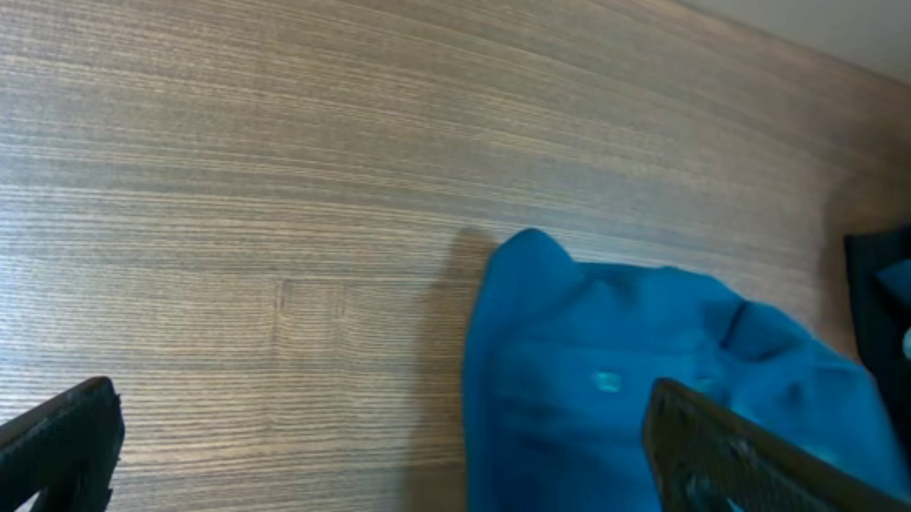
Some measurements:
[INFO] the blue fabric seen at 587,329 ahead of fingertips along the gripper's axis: 18.6 centimetres
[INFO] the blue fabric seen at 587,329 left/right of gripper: right
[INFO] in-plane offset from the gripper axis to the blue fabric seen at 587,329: right 12.0 centimetres and down 13.0 centimetres
